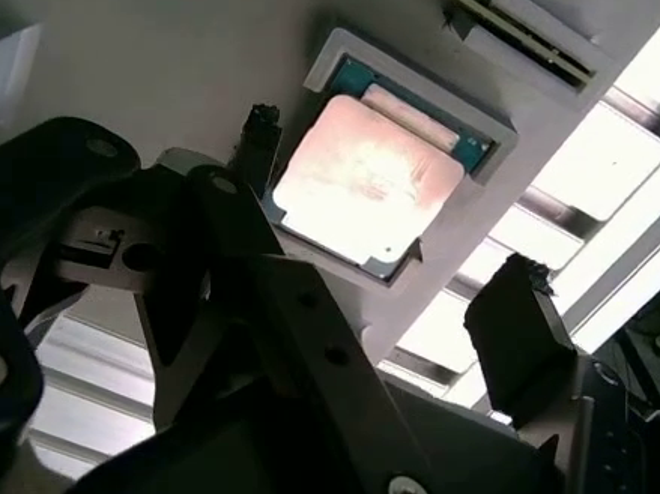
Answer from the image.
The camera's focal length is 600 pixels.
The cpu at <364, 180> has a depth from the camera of 164 millimeters.
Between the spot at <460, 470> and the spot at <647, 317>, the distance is 1287 millimeters.
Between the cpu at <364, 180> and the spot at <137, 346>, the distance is 120 millimeters.
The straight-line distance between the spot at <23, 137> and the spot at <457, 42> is 110 millimeters.
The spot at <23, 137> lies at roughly 95 millimeters from the camera.
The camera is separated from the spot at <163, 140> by 177 millimeters.
